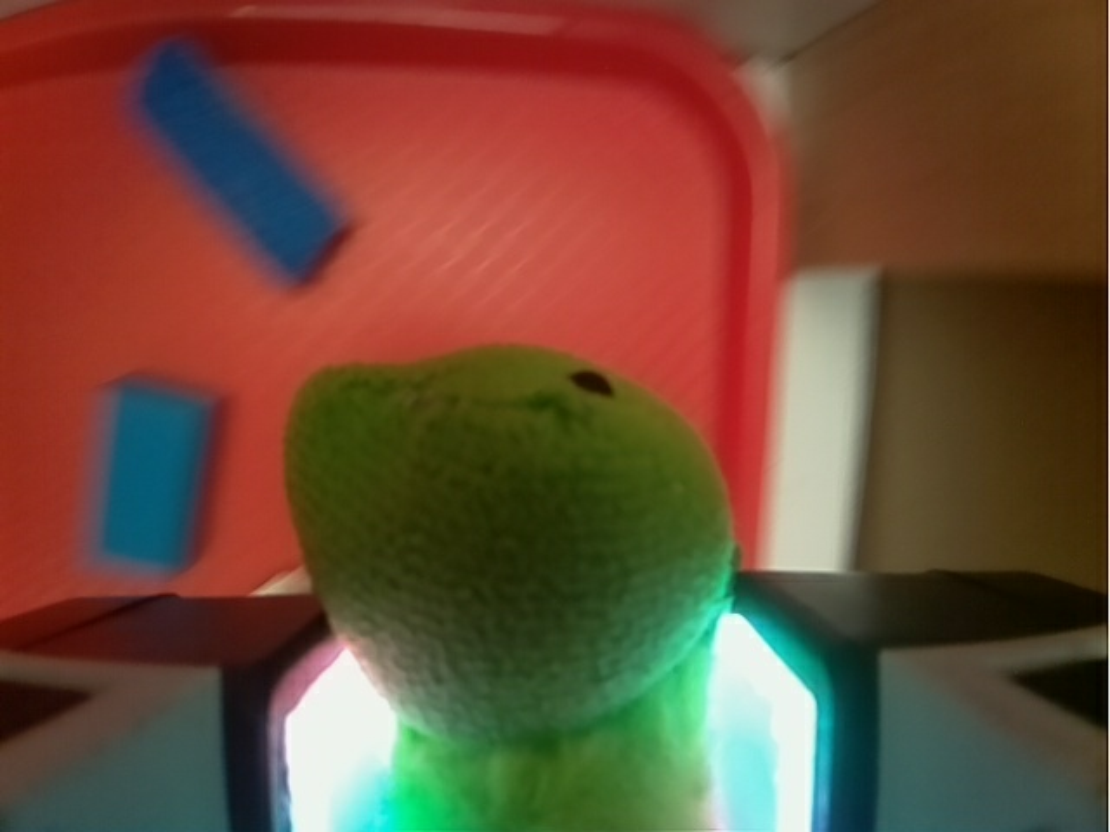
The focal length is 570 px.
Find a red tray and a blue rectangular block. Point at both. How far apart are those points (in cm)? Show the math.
Red tray: at (557, 177), depth ≈ 18.8 cm
Blue rectangular block: at (160, 425), depth ≈ 16.9 cm
Offset across the image ≈ 14.6 cm
Depth offset = 18.8 - 16.9 = 1.9 cm
Total distance = √(offset across the image² + depth offset²) = √(14.6² + 1.9²) = 14.7 cm
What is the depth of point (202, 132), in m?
0.15
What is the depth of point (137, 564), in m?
0.18
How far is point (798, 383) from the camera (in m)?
0.23
